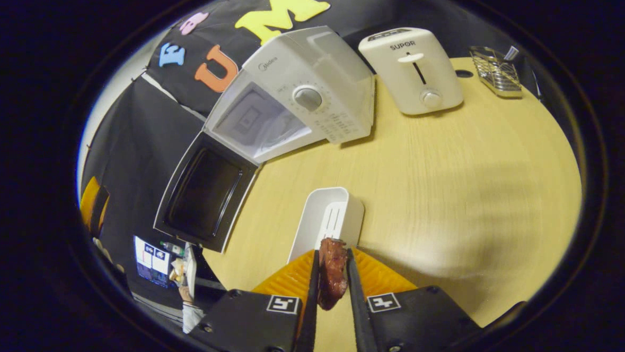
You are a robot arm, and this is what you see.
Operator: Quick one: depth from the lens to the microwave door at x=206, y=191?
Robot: 418 mm.
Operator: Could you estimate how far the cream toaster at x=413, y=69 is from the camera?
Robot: 154 mm.
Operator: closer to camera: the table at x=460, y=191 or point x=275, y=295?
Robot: Point x=275, y=295.
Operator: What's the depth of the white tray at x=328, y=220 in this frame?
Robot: 224 mm.
